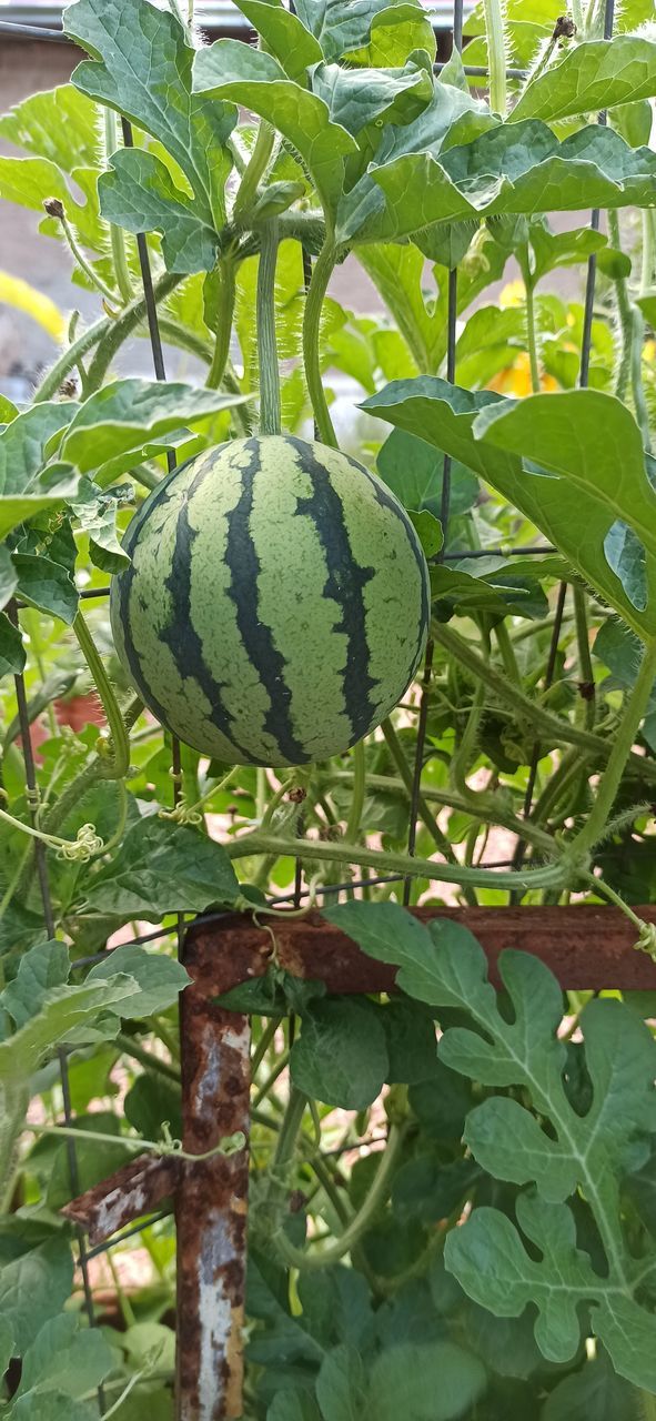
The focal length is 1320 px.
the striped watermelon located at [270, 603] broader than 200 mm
Nope
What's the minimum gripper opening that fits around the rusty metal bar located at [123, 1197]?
22 mm
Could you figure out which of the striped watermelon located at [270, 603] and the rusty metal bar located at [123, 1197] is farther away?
The rusty metal bar
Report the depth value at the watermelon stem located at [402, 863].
594 mm
